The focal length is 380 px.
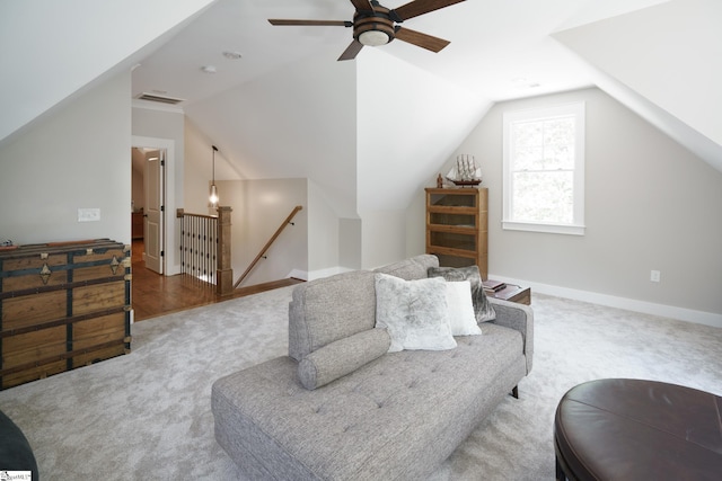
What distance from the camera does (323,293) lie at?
206 cm

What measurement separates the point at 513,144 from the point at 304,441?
4.93m

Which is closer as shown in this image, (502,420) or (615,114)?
(502,420)

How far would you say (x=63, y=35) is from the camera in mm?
1803

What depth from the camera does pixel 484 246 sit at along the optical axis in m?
5.50

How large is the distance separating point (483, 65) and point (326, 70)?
1590mm

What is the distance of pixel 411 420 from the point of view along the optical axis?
1548 mm

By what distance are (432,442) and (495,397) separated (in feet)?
2.30

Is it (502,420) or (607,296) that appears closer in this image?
(502,420)

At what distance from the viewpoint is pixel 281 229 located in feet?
19.8

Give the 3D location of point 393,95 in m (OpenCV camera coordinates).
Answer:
(0.35, -1.58, 4.14)

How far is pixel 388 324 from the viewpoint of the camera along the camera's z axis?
2246mm

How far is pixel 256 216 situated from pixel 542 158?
4.60 meters

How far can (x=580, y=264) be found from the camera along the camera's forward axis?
477 centimetres

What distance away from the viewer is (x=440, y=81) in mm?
4336

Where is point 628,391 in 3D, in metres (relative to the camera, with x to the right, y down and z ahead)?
(1.22, 0.69, 1.74)

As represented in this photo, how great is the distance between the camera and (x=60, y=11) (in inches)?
65.5

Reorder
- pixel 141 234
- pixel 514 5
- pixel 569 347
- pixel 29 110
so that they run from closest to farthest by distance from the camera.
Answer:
1. pixel 29 110
2. pixel 514 5
3. pixel 569 347
4. pixel 141 234

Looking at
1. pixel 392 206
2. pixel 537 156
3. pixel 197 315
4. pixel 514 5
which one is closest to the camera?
pixel 514 5

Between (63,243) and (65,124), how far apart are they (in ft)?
3.45

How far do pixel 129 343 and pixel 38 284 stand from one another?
31.5 inches

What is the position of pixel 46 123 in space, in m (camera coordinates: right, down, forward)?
(-2.65, -0.99, 3.22)

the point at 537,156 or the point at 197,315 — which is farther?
the point at 537,156
